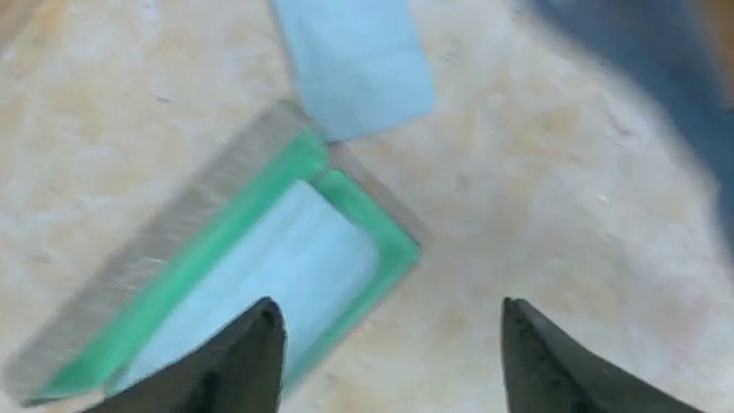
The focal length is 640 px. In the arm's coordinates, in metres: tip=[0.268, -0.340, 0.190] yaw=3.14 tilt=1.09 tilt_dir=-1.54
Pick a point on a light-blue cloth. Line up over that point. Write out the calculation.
Light-blue cloth: at (353, 44)
Spot straight below the gripper: (424, 346)
Error right in the picture ≈ -0.034 m
Error up in the picture ≈ 0.159 m
Picture right, in the arm's axes = (cos(yaw), sin(yaw)) = (cos(3.14), sin(3.14)) = (-1.000, 0.002)
Picture up, in the arm's axes = (-sin(yaw), cos(yaw)) = (-0.002, -1.000)
Move = error right · picture right + error up · picture up = -0.034 · (-1.000, 0.002) + 0.159 · (-0.002, -1.000) = (0.034, -0.159) m
Target = tip + move = (0.268, -0.340) + (0.034, -0.159) = (0.302, -0.499) m
Length of the move = √(0.034² + (-0.159)²) = 0.163 m
Already lined up (within 0.02 m)? 0.163 ≥ 0.02, so no
